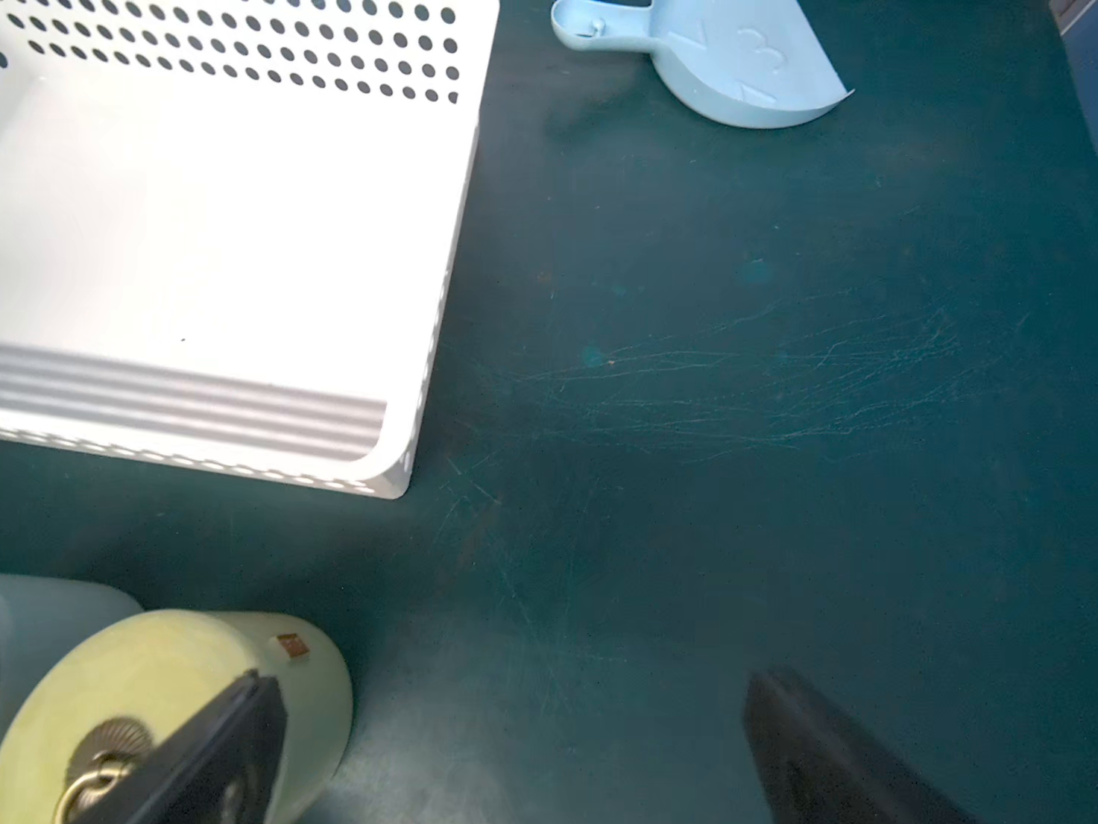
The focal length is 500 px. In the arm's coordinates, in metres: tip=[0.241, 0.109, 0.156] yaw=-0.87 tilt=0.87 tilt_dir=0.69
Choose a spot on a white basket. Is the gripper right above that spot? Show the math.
White basket: at (124, 240)
Going straight down, the gripper lands at: (502, 680)
Error right in the image: about -0.234 m
Error up in the image: about 0.226 m
Image right, in the arm's axes = (cos(yaw), sin(yaw)) = (cos(-0.87), sin(-0.87)) = (0.645, -0.764)
Image up, in the arm's axes = (-sin(yaw), cos(yaw)) = (0.764, 0.645)
Move = error right * image right + error up * image up = -0.234 * (0.645, -0.764) + 0.226 * (0.764, 0.645) = (0.022, 0.325) m
Target = tip + move = (0.241, 0.109) + (0.022, 0.325) = (0.263, 0.434) m
Length of the move = sqrt(0.022^2 + 0.325^2) = 0.326 m
Lined up (within 0.02 m)? 0.326 >= 0.02, so no
